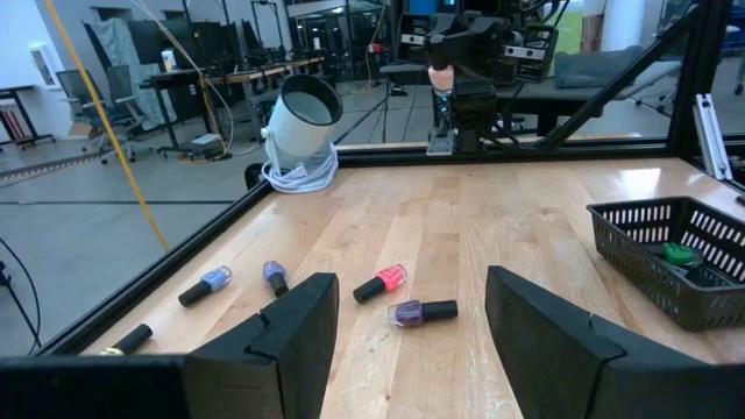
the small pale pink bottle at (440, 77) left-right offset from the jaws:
Right by 2.3 inches
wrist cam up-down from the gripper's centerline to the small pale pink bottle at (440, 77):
Up by 2.2 inches
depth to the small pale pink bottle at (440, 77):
16.1 inches
